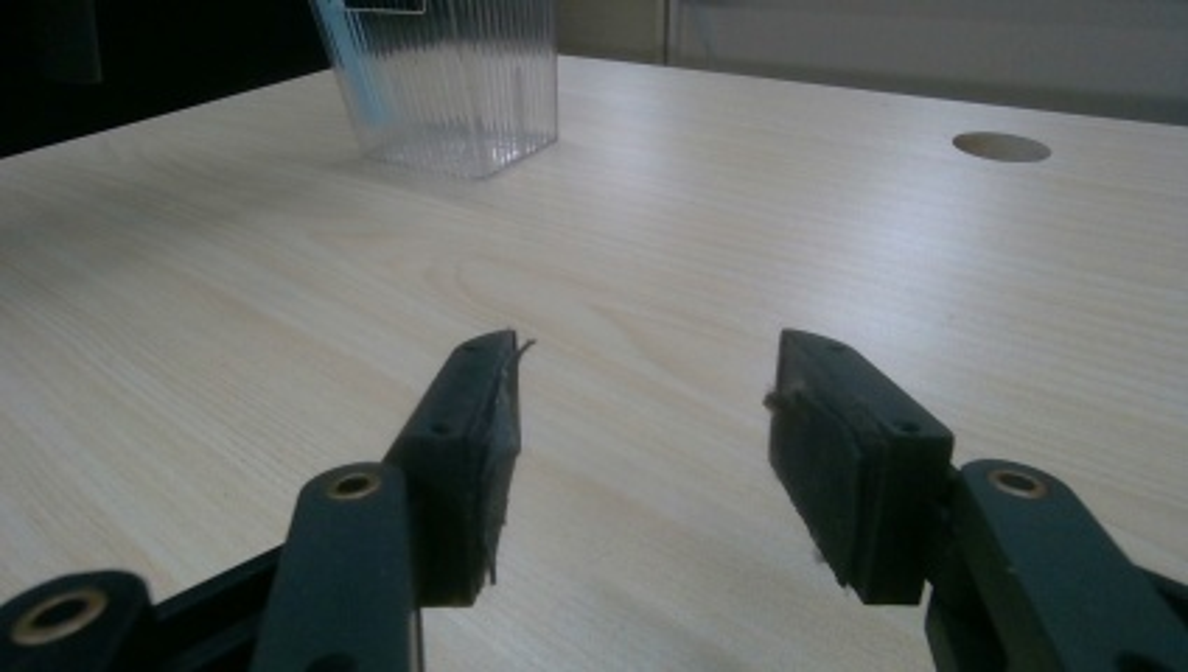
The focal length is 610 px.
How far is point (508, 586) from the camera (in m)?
0.15
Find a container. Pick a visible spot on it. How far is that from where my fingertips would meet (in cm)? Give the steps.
Where the fingertips would meet: pixel (641, 371), depth ≈ 11.2 cm
Container: pixel (444, 63), depth ≈ 30.0 cm
Forward = object depth - fingertip depth = 30.0 - 11.2 = 18.8 cm
Right of the fingertips ≈ -8.3 cm
Down from the fingertips ≈ -14.2 cm
Straight-line distance = √(forward² + right² + down²) = √(18.8² + (-8.3)² + (-14.2)²) = 25.0 cm
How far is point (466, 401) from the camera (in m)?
0.08
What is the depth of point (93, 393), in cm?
21.0
